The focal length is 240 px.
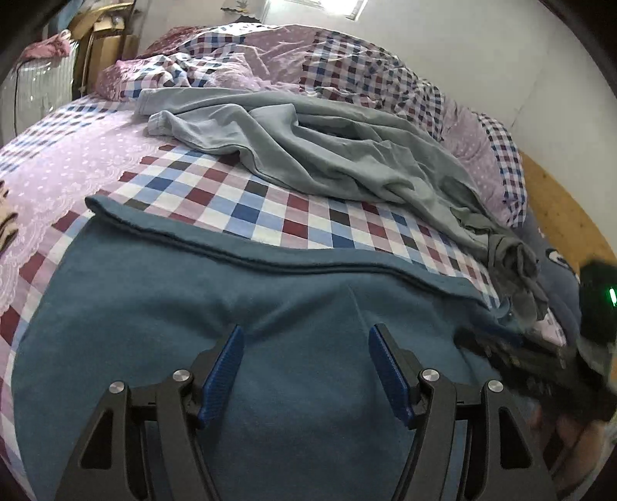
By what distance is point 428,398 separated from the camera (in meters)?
0.065

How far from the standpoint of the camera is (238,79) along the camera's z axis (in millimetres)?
404

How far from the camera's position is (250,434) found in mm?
87

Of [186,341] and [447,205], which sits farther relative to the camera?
[447,205]

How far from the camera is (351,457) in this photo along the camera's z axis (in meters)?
0.090

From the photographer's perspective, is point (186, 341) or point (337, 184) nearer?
point (186, 341)

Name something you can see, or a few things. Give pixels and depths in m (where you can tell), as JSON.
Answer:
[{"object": "teal-blue garment", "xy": [231, 308], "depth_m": 0.124}, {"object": "checked sheet", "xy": [251, 200], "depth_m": 0.235}, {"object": "crumpled grey-green garment", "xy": [328, 150]}, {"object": "dark grey garment", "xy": [517, 266]}, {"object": "lilac quilt", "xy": [278, 58]}]

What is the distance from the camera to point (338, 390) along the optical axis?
4.38 inches

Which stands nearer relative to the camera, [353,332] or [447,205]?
[353,332]

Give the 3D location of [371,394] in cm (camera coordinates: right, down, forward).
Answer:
(3.7, 7.0, 11.3)

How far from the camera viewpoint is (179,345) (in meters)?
0.103

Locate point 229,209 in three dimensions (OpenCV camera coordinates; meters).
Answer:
(-0.070, -0.055, 0.214)

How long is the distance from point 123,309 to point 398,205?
14.88 inches

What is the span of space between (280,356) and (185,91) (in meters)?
0.485

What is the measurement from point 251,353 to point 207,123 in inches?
14.49

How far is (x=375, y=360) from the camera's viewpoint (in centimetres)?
10.6

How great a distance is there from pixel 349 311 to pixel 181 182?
0.208 metres

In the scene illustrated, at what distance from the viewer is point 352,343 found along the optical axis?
0.128 meters
